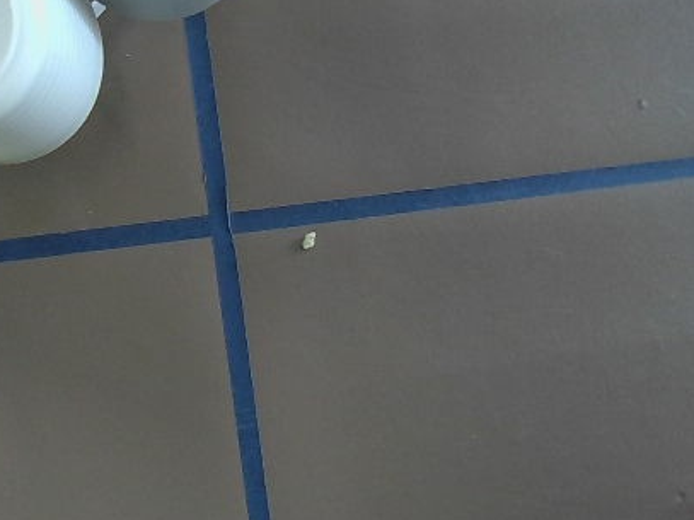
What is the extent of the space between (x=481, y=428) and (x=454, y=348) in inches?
1.59

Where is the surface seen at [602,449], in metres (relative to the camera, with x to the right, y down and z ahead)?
(0.122, 0.091, 0.388)

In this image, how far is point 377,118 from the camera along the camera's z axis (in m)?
0.37

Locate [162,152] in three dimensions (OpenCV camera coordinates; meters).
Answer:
(-0.082, -0.048, 0.350)

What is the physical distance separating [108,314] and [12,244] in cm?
5.1

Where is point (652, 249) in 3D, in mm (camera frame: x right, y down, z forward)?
(145, -4, 394)

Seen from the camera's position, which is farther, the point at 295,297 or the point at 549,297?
the point at 549,297

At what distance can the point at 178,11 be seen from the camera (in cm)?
27.4

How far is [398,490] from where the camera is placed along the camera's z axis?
36.8cm

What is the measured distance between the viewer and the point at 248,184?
0.36 m

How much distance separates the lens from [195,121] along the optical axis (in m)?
0.35

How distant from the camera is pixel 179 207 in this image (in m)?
0.35

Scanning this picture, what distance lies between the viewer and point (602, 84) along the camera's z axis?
390 millimetres

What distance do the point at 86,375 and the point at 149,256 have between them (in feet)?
0.20

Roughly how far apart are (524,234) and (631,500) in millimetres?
140

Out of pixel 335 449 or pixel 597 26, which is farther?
pixel 597 26

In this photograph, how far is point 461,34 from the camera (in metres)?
0.38

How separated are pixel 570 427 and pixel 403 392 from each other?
0.274 feet

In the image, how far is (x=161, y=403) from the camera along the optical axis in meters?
0.35

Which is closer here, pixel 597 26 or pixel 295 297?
pixel 295 297

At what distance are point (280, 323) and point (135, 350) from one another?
6.6cm
